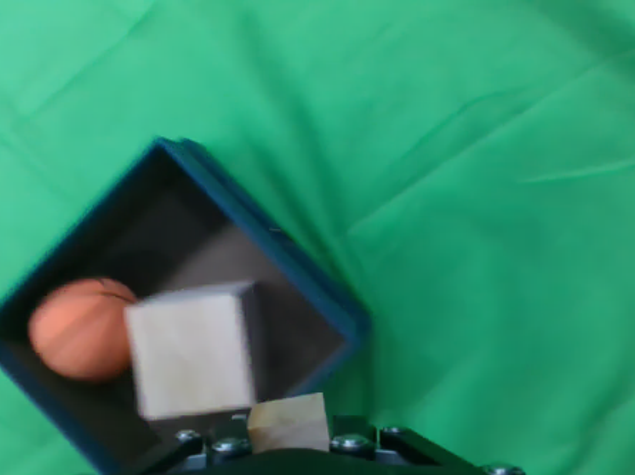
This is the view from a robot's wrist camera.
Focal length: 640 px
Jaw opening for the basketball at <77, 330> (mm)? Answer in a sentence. To grasp the basketball at <77, 330>, the gripper must open about 55 mm.
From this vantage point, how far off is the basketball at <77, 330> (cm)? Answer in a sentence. The basketball at <77, 330> sits 34.1 cm from the camera.
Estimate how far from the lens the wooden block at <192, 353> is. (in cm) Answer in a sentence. The wooden block at <192, 353> appears at a camera distance of 33.3 cm.
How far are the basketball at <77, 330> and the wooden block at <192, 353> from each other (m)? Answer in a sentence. Measured in 3D, the distance from the basketball at <77, 330> to the wooden block at <192, 353> is 0.064 m.
